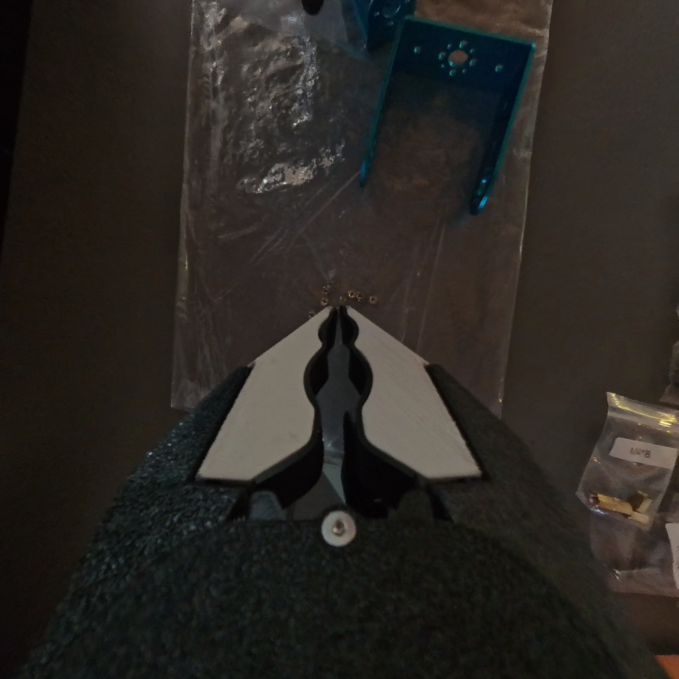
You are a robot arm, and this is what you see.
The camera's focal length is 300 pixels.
what is distance of the sheet at (256,215) to the camera
A rough figure will do. Use a full sentence. Answer: From the viewpoint of this photo, the sheet at (256,215) is 6 inches away.
What's the distance from my viewpoint to the spot at pixel (488,182)? A rough figure will do. Use a full sentence. Answer: As far as I can tell, the spot at pixel (488,182) is 5 inches from the camera.
From the camera, how far is the spot at pixel (127,84)? A rough figure will do. Use a full sentence. Answer: Seen from the camera, the spot at pixel (127,84) lies at a depth of 6 inches.
Between the spot at pixel (469,219) and the spot at pixel (302,375), which is further from where the shot was taken? Use a full sentence. Answer: Of the spot at pixel (302,375) and the spot at pixel (469,219), the camera is farther from the spot at pixel (469,219).
Which one is less deep in the scene, the spot at pixel (315,341) or the blue U-shaped bracket at (478,69)? Use a full sentence. Answer: Of the blue U-shaped bracket at (478,69) and the spot at pixel (315,341), the one nearer the lens is the spot at pixel (315,341).
Calculate the distance from the sheet at (256,215) to the blue U-shaped bracket at (478,69). A rough figure will do. Use a full sentence. Answer: A string stretched from the sheet at (256,215) to the blue U-shaped bracket at (478,69) would measure 5 inches.
Tell me the distance between the camera and the spot at pixel (108,350). A rough figure will do. Use a full sentence. Answer: The spot at pixel (108,350) is at a depth of 7 inches.
Checking: how far is the spot at pixel (499,361) from my camera right now? A rough figure will do. Use a full sentence. Answer: Relative to the camera, the spot at pixel (499,361) sits at a depth of 6 inches.
